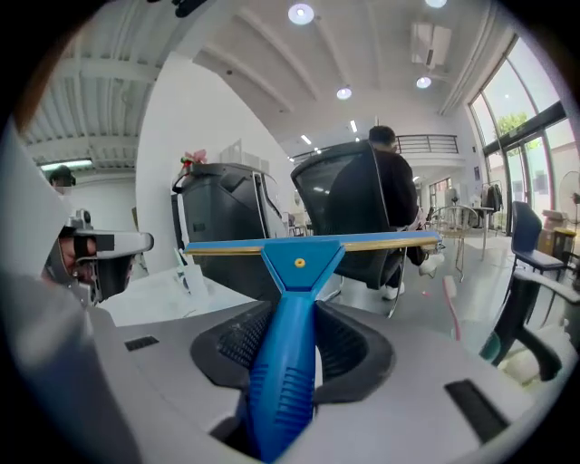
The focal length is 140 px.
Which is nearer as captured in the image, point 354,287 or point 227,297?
point 227,297

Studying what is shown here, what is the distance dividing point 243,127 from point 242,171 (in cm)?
225.1

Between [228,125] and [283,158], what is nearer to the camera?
[228,125]

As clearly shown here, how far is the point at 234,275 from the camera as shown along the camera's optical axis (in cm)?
74.5

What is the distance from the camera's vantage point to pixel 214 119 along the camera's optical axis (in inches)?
62.27

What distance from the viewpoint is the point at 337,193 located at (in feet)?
1.94

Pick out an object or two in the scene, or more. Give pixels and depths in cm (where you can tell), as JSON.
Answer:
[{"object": "blade", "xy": [307, 243], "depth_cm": 13.7}, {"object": "handle", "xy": [288, 363]}]

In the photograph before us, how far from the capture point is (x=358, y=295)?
1112 millimetres

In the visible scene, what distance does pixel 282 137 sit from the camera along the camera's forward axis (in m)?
5.97

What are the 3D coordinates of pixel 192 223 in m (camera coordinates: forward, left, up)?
(0.697, 0.580, 0.058)

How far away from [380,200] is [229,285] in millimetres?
859

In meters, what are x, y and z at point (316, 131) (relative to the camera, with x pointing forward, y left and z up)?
(5.353, -1.117, 4.610)

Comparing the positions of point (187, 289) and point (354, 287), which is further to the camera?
point (354, 287)

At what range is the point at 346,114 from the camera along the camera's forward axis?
4.28 metres

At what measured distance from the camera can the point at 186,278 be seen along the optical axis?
380 mm

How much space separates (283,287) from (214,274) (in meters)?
0.73

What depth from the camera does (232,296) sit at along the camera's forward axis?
369 mm

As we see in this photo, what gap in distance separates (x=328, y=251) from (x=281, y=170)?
11.694 ft
